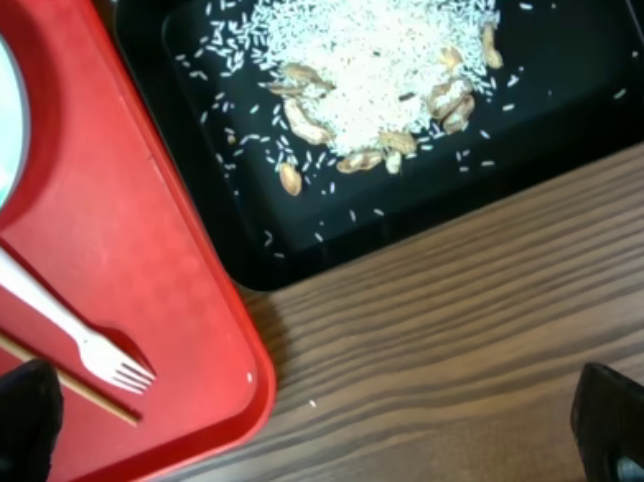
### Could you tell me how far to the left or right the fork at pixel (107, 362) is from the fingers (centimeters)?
left by 13.9 centimetres

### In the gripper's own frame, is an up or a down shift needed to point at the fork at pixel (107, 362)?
down

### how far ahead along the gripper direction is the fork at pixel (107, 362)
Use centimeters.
20.1 centimetres

